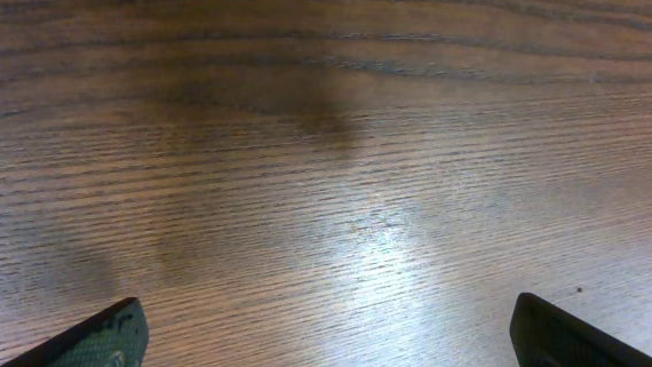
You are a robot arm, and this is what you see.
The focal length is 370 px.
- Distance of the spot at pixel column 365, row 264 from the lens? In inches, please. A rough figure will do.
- It's about 5 in away.
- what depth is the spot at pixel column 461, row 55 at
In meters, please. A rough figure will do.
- The depth is 0.11 m.
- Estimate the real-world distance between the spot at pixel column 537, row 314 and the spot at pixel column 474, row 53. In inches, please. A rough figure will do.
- About 3 in apart.
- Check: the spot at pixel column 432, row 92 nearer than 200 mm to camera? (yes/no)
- yes
